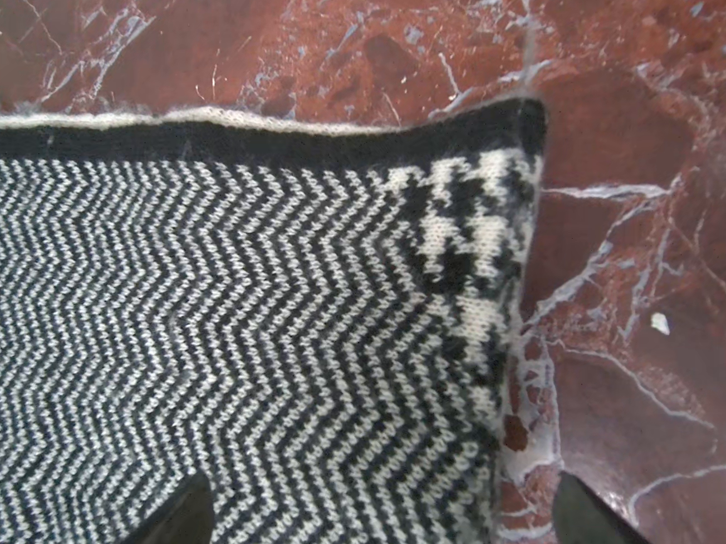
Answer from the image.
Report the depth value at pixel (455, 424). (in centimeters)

About 13.9 cm from the camera.

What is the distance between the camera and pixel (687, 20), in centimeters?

It's roughly 13.9 cm from the lens.

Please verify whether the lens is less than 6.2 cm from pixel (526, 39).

No.

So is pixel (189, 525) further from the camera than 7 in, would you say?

No.

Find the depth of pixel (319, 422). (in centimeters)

It's about 15.4 cm away.

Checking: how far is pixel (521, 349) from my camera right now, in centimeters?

14.3 cm.

